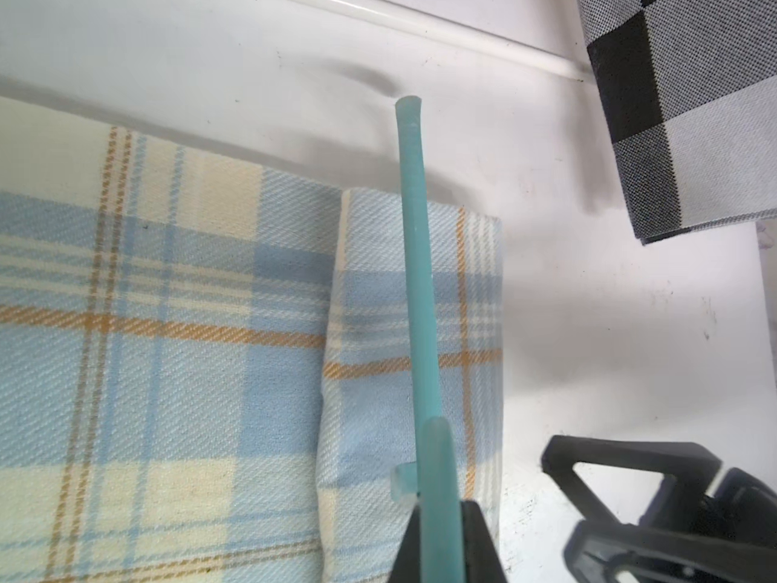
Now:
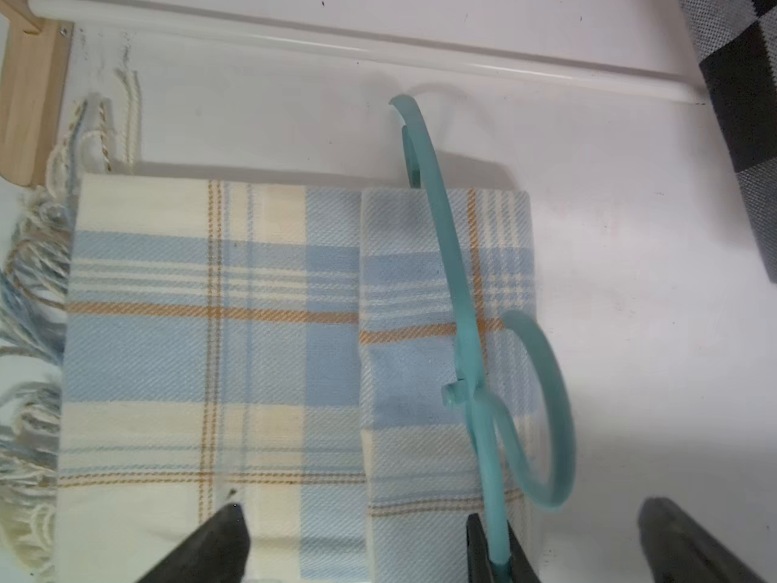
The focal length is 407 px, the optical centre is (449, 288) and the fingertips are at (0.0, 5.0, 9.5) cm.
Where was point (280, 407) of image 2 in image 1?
[199, 462]
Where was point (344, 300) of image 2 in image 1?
[300, 317]
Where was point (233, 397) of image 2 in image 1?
[122, 452]
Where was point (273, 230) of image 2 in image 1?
[209, 216]
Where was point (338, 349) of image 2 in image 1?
[289, 380]
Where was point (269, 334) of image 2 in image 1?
[192, 358]
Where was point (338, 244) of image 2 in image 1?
[298, 246]
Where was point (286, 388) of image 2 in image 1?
[211, 435]
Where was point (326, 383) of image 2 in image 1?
[270, 425]
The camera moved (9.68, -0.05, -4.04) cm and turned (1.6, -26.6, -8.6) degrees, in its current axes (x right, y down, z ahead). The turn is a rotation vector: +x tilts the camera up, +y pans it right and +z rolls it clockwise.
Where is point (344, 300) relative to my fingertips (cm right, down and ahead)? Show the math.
Same point in image 1: (300, 317)
Lens distortion: small
With the camera's turn undone = (300, 317) rotated by (-1.6, 26.6, 8.6) degrees = (491, 319)
Parallax in x = 491 - 344 = 147 px
Pixels from centre = 491 - 449 = 42 px
Depth = (focal length * move right - pixels from centre * move ahead) / parallax = (407 * 9.68 - 42 * (-4.04)) / 147 = (3939.76 - (-169.68)) / 147 = 4109.44 / 147 = 28.0 cm
Right of the camera = (x - centre x) * depth / focal length = (344 - 449) * 28.0 / 407 = -7.2 cm
Down from the camera = (y - centre y) * depth / focal length = (300 - 288) * 28.0 / 407 = 0.8 cm
Offset = (right, down, depth) - fingertips = (-7.2, 0.8, 28.0) - (0.0, 5.0, 9.5) = (-7.2, -4.2, 18.5) cm
Between the fingers? no
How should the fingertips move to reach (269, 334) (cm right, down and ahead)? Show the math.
Same point in image 1: (192, 358)
Lens distortion: small
With the camera's turn undone = (192, 358) rotated by (-1.6, 26.6, 8.6) degrees = (401, 338)
Parallax in x = 401 - 269 = 132 px
Pixels from centre = 401 - 449 = -48 px
Depth = (focal length * move right - pixels from centre * move ahead) / parallax = (407 * 9.68 - (-48) * (-4.04)) / 132 = (3939.76 - 193.92) / 132 = 3745.84 / 132 = 28.4 cm
Right of the camera ~ -12.5 cm
Down from the camera ~ 3.0 cm
Offset = (right, down, depth) - fingertips = (-12.5, 3.0, 28.4) - (0.0, 5.0, 9.5) = (-12.5, -2.0, 18.9) cm
Between the fingers? no
